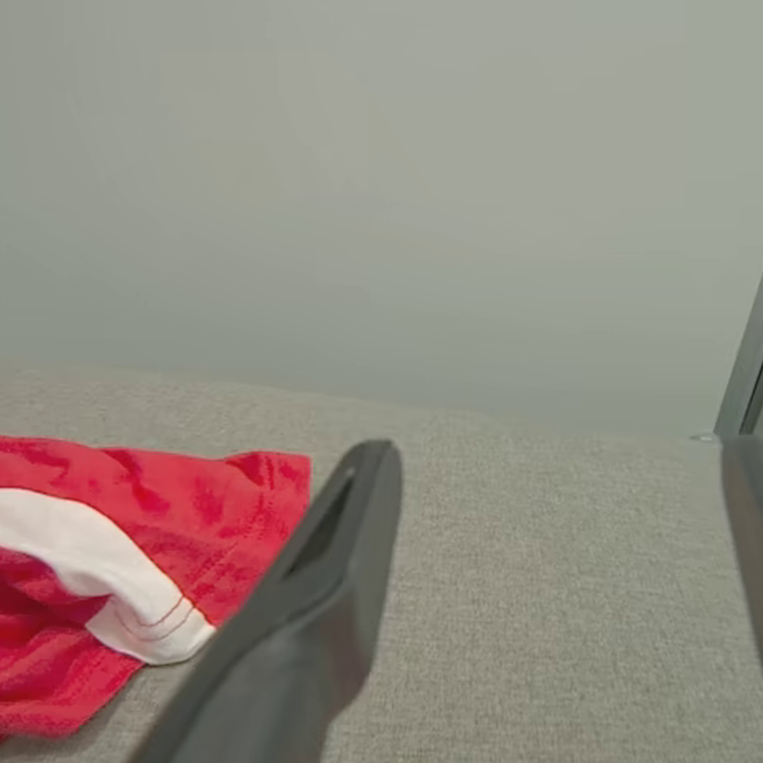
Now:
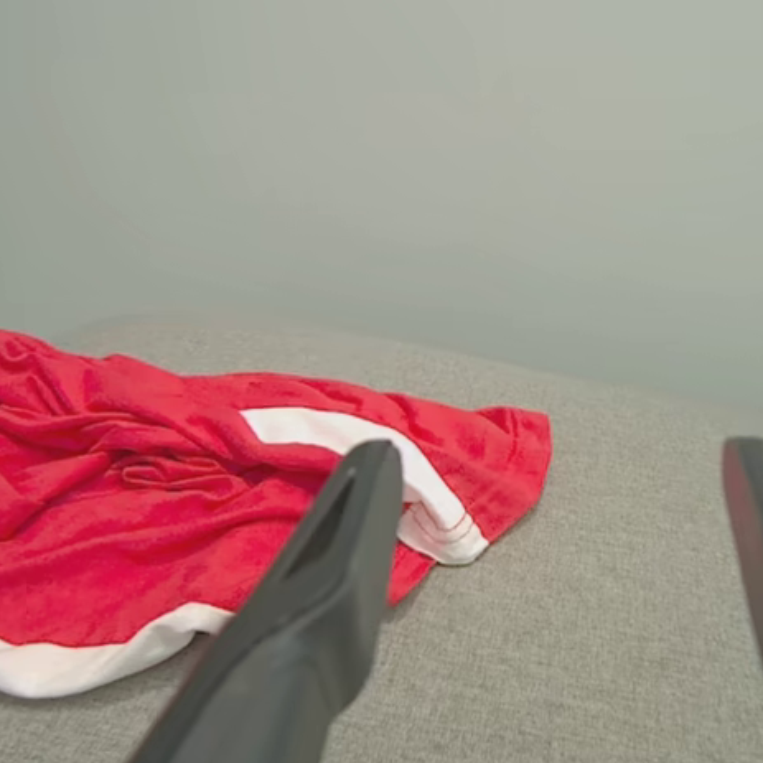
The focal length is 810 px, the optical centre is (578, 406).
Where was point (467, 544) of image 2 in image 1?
[182, 636]
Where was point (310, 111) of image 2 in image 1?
[57, 114]
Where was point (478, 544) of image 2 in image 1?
[201, 633]
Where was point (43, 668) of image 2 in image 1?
out of view
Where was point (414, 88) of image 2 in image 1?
[177, 84]
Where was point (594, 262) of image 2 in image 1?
[401, 268]
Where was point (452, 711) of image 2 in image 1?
out of view
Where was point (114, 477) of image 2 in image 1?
out of view
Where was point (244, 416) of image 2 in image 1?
out of view
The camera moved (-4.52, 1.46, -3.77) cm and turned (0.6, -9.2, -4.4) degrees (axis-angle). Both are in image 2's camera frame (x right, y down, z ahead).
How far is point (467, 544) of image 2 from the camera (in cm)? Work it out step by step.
Same point in image 1: (182, 636)
Lens distortion: small
Corrected for the turn = (182, 636) rotated by (-0.6, 9.2, 4.4) degrees = (316, 606)
Disparity in x = 316 - 467 = -151 px
Pixels from centre = 316 - 578 = -262 px
Depth = (focal length * move right - pixels from centre * move ahead) / disparity = (810 * (-4.52) - (-262) * (-3.77)) / (-151) = (-3661.2 - 987.74) / (-151) = -4648.94 / (-151) = 30.8 cm
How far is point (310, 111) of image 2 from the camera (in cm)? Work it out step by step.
Same point in image 1: (57, 114)
Lens distortion: too large to triangulate
Depth by eye ≈ 71.0 cm
